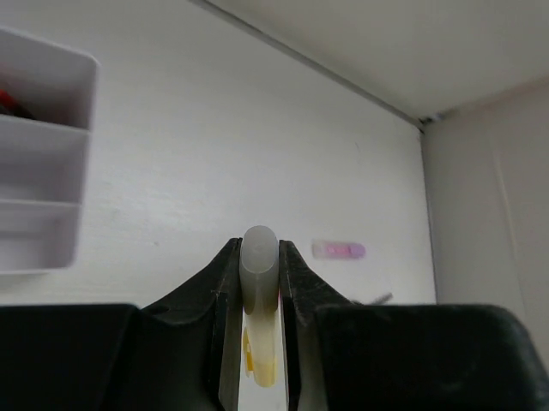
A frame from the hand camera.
[request] Is pixel (73, 94) further back in the scene than pixel (174, 110)?
A) No
B) Yes
[reply] A)
[request] am i right that pixel (419, 252) is further from camera than pixel (289, 214)
A) Yes
B) No
[reply] A)
[request] If I'm looking through this camera, how far away is pixel (527, 201)?
A) 135 cm
B) 467 cm
C) 251 cm
D) 72 cm
[reply] D)
[request] Is it the case that pixel (113, 76) is closer to the camera than pixel (192, 116)?
A) No
B) Yes
[reply] B)
